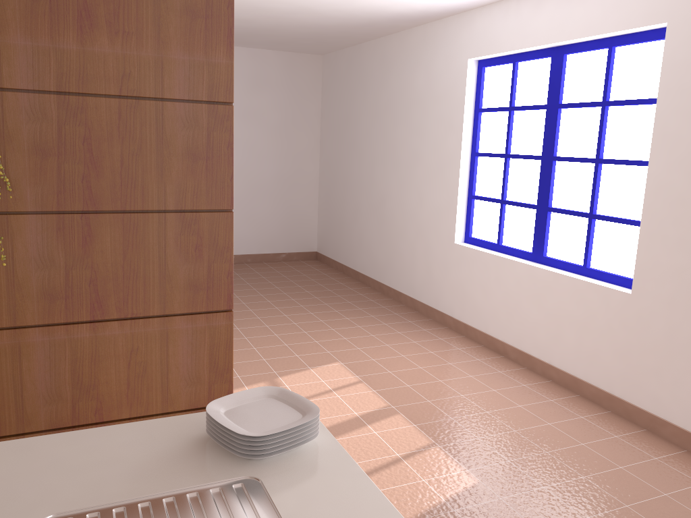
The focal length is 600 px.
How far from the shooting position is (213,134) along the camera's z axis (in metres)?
2.23

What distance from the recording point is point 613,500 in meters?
2.58

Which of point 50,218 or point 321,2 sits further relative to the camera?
point 321,2

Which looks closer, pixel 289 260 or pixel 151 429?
pixel 151 429

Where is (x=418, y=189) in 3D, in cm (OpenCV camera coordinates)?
(65, -62, 533)

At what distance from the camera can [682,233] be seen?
303 centimetres

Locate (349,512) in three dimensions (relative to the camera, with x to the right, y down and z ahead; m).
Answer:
(0.01, 0.47, 1.11)

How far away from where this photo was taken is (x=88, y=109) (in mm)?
2039

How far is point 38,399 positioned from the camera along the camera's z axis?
2150mm

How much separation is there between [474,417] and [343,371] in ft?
3.11

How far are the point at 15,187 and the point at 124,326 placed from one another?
24.0 inches

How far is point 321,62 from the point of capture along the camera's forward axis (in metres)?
7.21

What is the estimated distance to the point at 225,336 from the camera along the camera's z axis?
240 centimetres

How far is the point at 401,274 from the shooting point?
567cm

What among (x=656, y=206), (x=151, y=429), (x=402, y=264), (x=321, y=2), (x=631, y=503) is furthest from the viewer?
(x=402, y=264)

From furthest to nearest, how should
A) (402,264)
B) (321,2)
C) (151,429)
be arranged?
(402,264) → (321,2) → (151,429)

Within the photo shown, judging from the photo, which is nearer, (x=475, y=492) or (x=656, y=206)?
(x=475, y=492)

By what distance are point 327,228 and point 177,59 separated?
5.19m

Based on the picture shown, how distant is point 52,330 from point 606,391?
9.75ft

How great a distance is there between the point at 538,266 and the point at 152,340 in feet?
8.79

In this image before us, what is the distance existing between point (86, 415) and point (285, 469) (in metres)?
1.30

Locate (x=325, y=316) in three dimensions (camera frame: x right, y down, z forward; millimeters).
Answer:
(-171, 496, 5149)

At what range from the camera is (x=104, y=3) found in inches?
78.7
